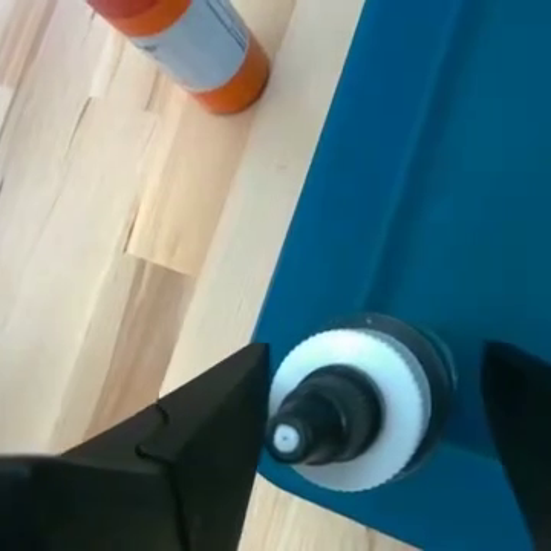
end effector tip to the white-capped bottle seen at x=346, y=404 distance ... 0.035 m.
